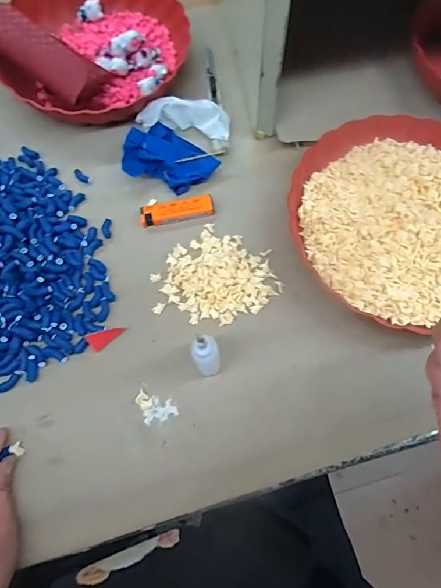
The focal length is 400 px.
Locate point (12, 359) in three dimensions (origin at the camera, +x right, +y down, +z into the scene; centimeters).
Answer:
(-19.6, 6.1, 38.9)

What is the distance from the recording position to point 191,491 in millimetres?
361

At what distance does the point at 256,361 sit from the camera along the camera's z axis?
392mm

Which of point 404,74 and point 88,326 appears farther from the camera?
point 404,74

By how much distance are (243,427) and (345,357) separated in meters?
0.12

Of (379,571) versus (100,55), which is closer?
(100,55)

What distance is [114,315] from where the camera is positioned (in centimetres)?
41.1

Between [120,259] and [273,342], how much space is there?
185mm

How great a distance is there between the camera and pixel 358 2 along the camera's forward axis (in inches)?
19.58

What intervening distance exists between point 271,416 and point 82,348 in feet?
0.64

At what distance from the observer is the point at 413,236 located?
0.40m

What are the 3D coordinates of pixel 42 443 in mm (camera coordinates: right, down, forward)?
(-160, 134, 374)

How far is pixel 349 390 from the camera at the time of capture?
1.241 ft

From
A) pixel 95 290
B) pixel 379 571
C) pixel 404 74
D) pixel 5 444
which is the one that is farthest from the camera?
pixel 379 571

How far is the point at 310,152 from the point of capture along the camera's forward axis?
41.5 cm

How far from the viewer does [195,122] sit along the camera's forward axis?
0.48 metres

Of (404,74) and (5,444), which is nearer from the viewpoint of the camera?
(5,444)

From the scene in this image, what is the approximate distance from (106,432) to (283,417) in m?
0.16

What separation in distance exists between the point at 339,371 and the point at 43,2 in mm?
591

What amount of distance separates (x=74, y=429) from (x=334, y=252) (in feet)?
1.00

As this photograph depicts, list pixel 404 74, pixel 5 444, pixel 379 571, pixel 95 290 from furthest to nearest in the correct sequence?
1. pixel 379 571
2. pixel 404 74
3. pixel 95 290
4. pixel 5 444

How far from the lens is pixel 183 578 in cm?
27.7

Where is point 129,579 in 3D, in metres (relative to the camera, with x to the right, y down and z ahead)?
(-0.061, 0.192, 0.281)
